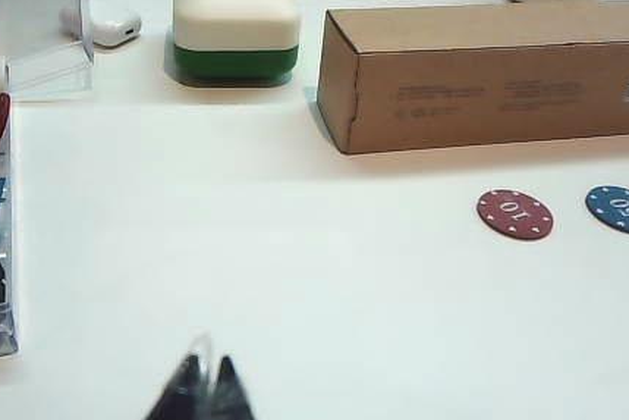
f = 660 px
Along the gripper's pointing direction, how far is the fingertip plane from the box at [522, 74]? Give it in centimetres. 29.3 centimetres.
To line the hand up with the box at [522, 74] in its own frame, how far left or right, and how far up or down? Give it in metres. Right: 0.155 metres / down: 0.089 metres.
